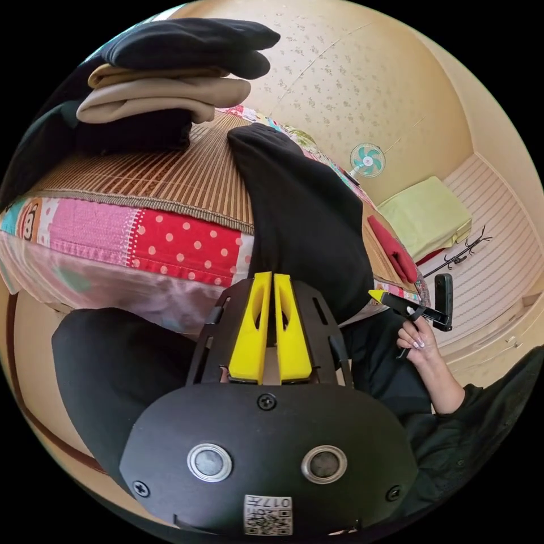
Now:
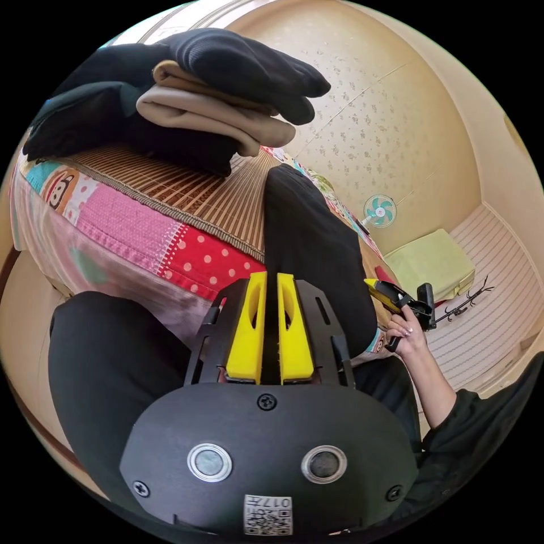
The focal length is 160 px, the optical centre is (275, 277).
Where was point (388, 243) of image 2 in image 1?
[380, 192]
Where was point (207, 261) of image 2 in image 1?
[169, 239]
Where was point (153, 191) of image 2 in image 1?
[109, 187]
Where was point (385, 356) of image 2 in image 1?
[386, 307]
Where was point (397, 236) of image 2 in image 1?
[388, 184]
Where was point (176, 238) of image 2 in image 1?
[135, 225]
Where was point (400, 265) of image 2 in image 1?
[395, 214]
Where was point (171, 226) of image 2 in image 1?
[128, 215]
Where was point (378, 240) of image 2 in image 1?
[369, 190]
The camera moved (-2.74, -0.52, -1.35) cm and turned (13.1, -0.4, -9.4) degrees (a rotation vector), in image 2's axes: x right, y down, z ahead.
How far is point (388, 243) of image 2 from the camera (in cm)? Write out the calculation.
Match in image 1: (380, 192)
Lens distortion: too large to triangulate
Depth by eye: about 190.0 cm
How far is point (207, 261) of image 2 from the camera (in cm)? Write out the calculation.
Match in image 1: (169, 239)
Lens distortion: too large to triangulate
Depth by eye: about 15.5 cm
